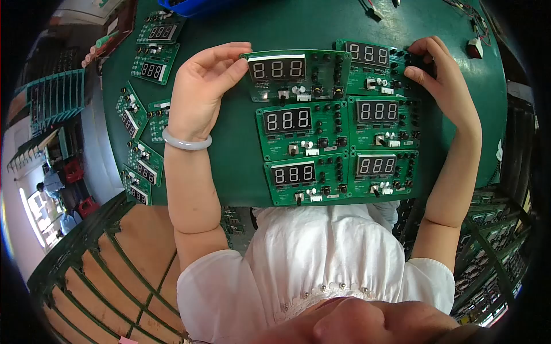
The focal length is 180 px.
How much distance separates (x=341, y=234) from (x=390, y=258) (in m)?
0.098

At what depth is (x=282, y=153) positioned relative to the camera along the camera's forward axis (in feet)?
0.809

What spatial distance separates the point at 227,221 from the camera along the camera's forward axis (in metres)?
1.111

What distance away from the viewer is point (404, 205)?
722 millimetres

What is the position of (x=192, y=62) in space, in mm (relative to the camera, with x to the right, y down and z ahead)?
(-89, -123, 150)

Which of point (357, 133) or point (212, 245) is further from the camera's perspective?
point (212, 245)

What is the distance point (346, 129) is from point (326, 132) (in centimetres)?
2.8

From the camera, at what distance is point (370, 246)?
23.2 cm

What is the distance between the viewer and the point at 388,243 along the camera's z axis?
0.768 feet

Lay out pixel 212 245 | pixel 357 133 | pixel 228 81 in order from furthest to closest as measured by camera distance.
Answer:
pixel 212 245 → pixel 357 133 → pixel 228 81

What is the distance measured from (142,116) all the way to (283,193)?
0.301 meters

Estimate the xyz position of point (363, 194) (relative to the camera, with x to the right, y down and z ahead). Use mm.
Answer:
(140, 30, 250)

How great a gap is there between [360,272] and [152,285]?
0.935 m

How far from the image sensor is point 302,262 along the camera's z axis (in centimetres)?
23.2

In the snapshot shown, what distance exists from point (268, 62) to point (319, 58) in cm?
5.4

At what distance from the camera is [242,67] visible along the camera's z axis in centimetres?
16.3

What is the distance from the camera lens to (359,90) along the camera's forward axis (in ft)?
0.628

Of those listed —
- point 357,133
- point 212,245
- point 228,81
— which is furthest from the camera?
point 212,245

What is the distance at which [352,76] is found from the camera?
185 mm

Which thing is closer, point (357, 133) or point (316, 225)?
point (357, 133)

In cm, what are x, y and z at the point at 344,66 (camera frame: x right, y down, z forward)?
(7.6, -11.7, 15.3)

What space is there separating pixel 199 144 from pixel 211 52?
0.110 m

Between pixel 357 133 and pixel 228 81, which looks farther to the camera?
pixel 357 133
